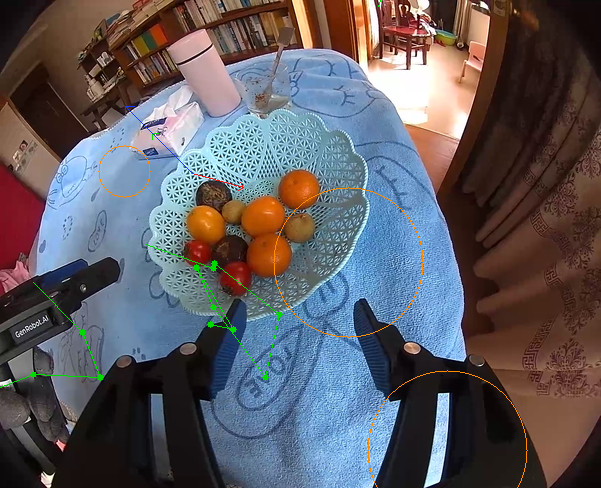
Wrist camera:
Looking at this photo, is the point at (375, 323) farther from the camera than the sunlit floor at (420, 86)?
No

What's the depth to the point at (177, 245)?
21.7 cm

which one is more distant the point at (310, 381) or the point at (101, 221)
The point at (101, 221)

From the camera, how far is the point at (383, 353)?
7.5 cm

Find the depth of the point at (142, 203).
29.4 cm

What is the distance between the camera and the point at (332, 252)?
18.0 cm

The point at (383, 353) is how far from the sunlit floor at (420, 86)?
223.3 cm

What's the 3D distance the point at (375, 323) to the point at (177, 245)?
20.5 cm

